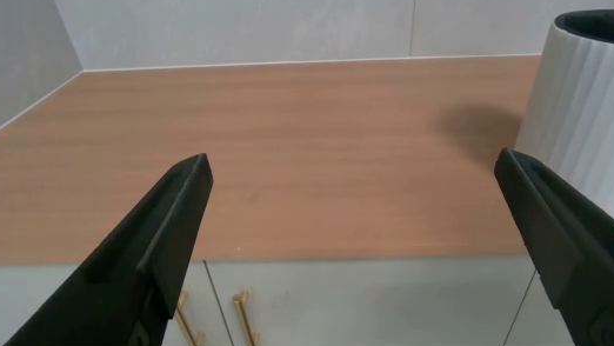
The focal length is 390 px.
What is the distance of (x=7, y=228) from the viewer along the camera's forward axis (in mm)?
466

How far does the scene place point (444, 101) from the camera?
68.3 centimetres

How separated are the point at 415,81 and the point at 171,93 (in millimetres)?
493

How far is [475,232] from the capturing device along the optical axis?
409mm

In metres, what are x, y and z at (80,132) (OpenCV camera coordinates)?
(-0.383, -0.069, 0.664)

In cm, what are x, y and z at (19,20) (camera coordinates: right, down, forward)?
(-54.5, -28.9, 75.3)

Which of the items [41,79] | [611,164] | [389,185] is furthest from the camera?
[41,79]

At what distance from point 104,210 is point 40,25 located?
0.553 metres

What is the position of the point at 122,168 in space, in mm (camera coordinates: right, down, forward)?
(-263, -6, 559)

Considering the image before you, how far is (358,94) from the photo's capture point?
0.728 m

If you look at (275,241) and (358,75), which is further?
(358,75)

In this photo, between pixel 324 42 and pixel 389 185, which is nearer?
pixel 389 185

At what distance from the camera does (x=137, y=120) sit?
687 millimetres

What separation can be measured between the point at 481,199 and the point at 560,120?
122 mm

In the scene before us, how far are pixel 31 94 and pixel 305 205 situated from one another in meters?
0.650

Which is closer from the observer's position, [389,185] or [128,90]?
[389,185]

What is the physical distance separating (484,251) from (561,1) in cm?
72.4

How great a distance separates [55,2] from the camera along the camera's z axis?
0.839 meters

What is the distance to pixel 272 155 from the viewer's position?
562 millimetres

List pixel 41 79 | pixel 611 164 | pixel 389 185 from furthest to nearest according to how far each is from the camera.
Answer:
pixel 41 79
pixel 389 185
pixel 611 164

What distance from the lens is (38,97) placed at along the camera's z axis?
0.790 metres

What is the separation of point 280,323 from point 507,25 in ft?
2.611

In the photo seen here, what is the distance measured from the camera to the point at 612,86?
1.089 feet
